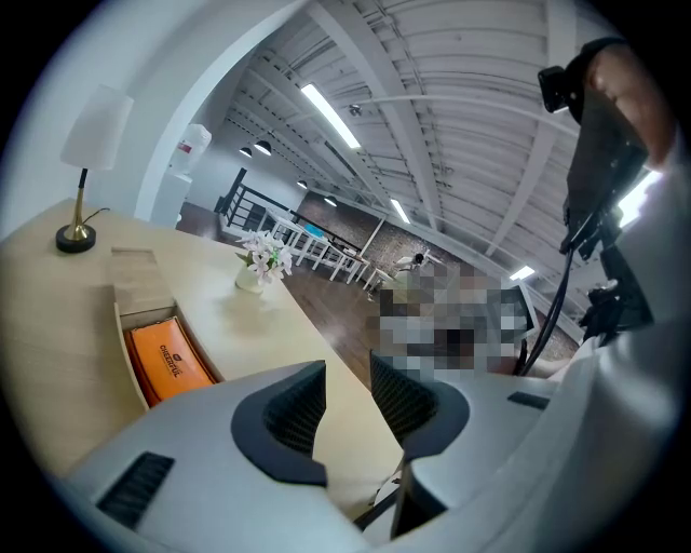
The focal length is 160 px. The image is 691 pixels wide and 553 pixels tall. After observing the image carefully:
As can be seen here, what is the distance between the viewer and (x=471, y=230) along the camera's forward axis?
3411 mm

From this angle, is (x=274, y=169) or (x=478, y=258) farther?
(x=274, y=169)

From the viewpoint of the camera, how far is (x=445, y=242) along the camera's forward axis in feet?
13.97

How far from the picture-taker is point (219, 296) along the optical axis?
1.272 feet

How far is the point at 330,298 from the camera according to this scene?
287.5cm

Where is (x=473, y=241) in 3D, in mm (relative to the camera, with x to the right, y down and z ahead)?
(3399, -906, 3708)

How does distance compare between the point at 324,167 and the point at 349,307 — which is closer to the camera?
the point at 349,307

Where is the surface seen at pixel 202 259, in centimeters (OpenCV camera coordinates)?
(-51.0, -5.3, 46.1)

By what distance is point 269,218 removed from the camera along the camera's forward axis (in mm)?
3222

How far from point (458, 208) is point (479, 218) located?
1.700 ft

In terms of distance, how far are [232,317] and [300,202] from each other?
536.2 cm

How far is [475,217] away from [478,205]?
0.48 m

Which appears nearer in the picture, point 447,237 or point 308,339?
point 308,339

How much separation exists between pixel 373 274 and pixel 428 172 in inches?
115.12

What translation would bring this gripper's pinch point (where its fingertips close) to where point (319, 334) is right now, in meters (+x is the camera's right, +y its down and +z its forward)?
(-0.103, 0.148, 0.417)

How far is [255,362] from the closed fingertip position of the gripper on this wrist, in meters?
0.31

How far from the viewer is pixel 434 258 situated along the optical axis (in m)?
4.31

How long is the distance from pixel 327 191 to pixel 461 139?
404.8 centimetres

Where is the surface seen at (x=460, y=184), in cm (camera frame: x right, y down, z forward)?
(202.1, -162.6, 234.4)

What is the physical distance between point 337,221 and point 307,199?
1296mm

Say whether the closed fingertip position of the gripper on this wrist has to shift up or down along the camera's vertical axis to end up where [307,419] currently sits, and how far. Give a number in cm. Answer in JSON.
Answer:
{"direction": "down", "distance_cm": 3.4}

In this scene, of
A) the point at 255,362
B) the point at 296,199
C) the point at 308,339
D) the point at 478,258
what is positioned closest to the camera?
the point at 255,362

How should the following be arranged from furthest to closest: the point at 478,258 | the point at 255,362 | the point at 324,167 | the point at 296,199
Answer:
the point at 296,199 > the point at 324,167 > the point at 478,258 > the point at 255,362

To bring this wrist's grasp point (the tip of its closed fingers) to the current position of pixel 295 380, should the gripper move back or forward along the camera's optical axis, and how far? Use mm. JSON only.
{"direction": "back", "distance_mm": 35}

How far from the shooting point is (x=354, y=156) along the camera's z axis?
3.21m

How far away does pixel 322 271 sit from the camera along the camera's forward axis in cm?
401.7

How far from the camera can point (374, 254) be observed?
15.562 ft
